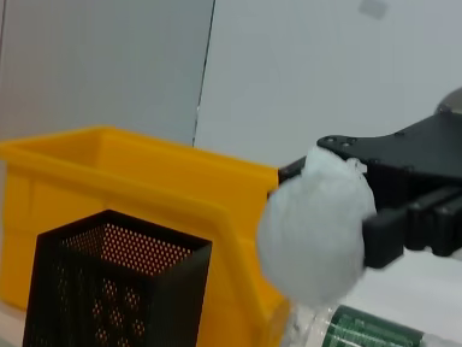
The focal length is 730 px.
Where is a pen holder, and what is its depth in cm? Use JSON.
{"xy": [114, 307], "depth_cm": 36.0}
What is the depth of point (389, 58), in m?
0.876
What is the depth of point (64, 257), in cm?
37.1
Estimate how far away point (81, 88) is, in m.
0.705
